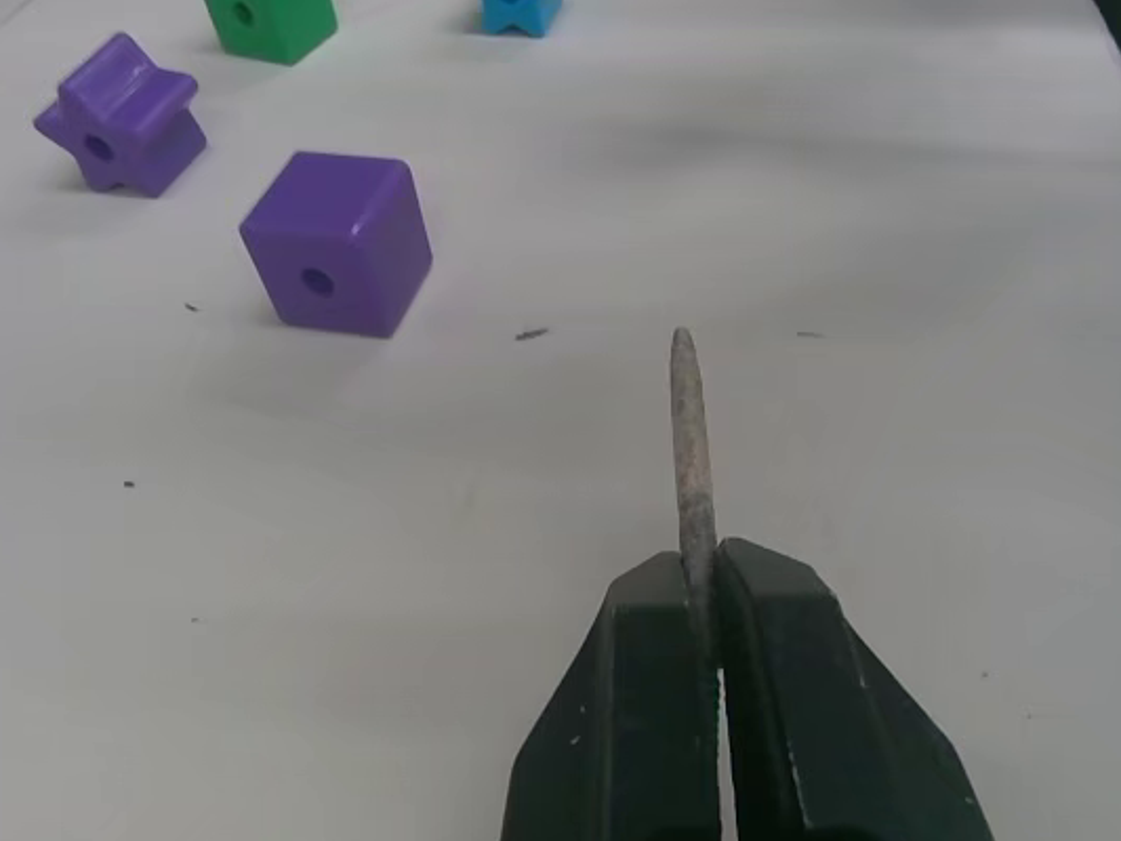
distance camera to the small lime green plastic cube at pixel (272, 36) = 26.6 cm
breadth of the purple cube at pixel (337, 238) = 4.2 cm
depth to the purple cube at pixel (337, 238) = 17.3 cm
